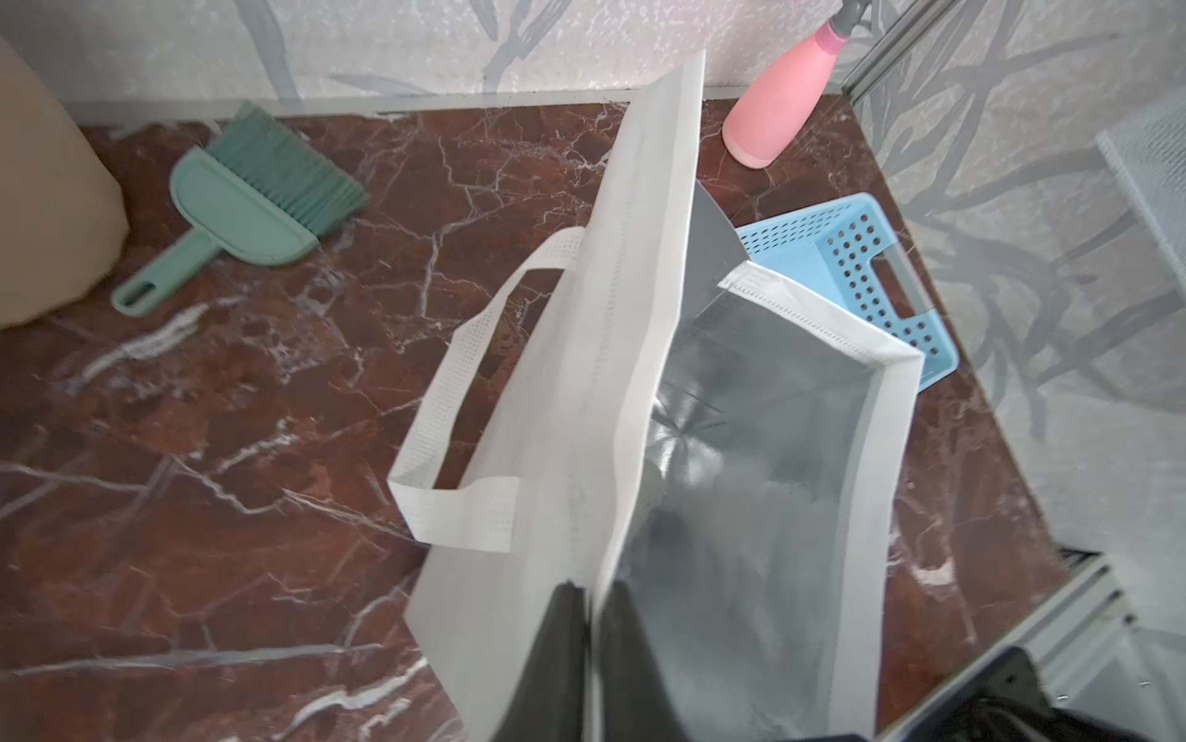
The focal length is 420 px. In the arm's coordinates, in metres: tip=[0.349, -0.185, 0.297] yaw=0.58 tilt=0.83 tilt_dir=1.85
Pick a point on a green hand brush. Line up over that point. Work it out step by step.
Green hand brush: at (261, 196)
Where the gripper would land: (491, 536)
Gap right in the image ~ -0.214 m
Gap up in the image ~ 0.265 m
Image right, in the arm's axes = (cos(yaw), sin(yaw)) = (cos(0.58), sin(0.58)) = (0.836, 0.548)
Image up, in the arm's axes = (-sin(yaw), cos(yaw)) = (-0.548, 0.836)
Move = gap right * image right + gap up * image up = -0.214 * (0.836, 0.548) + 0.265 * (-0.548, 0.836) = (-0.324, 0.104) m
Target = tip + move = (0.349, -0.185) + (-0.324, 0.104) = (0.025, -0.081) m
Length of the move = sqrt((-0.324)**2 + 0.104**2) = 0.340 m
Already lined up (within 0.02 m)? 0.340 >= 0.02, so no
